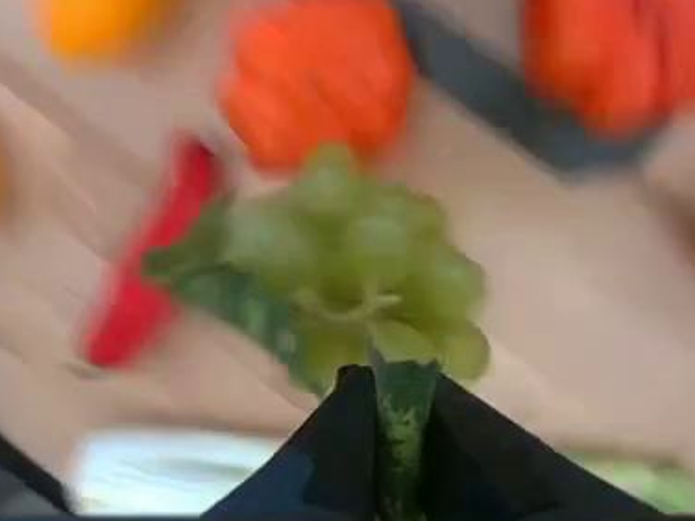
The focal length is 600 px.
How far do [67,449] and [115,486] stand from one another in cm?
7.7

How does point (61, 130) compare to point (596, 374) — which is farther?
point (61, 130)

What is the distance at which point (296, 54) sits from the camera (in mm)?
213

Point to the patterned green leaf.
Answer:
(402,435)

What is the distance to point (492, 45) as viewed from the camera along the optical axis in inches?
9.86

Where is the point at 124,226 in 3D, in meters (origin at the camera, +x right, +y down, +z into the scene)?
(-0.117, -0.018, 0.314)

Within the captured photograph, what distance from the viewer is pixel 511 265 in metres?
0.269

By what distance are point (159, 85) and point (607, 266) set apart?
22.3 cm

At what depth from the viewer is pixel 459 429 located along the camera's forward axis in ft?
0.260

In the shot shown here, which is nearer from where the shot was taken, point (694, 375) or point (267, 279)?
point (267, 279)

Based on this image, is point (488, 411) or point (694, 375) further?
point (694, 375)

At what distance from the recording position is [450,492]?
81 mm

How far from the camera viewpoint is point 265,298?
0.465 ft

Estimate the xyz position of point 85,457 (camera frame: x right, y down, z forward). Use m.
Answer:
(-0.141, 0.106, 0.316)

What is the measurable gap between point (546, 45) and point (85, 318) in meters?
0.271

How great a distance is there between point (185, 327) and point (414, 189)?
0.143m

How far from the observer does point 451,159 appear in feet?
0.870

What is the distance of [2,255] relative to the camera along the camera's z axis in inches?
13.35
